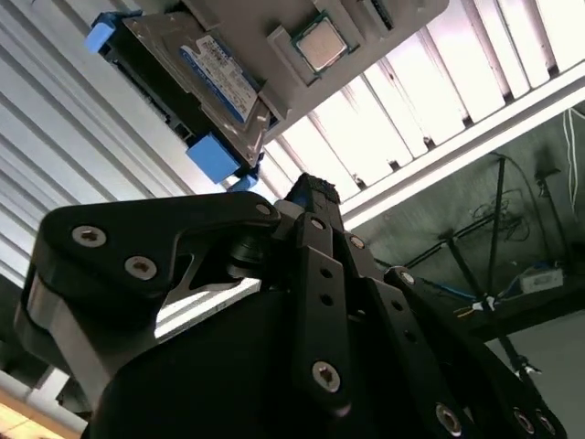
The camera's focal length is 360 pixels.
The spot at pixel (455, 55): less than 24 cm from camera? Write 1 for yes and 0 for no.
0
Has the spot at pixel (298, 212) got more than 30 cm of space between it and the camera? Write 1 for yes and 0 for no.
0
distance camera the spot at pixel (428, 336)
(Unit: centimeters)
Estimated at 10.3 cm.
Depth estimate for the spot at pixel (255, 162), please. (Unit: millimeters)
222 mm, roughly.
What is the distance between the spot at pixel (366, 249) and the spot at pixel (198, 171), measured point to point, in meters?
That's roughly 0.299 m.
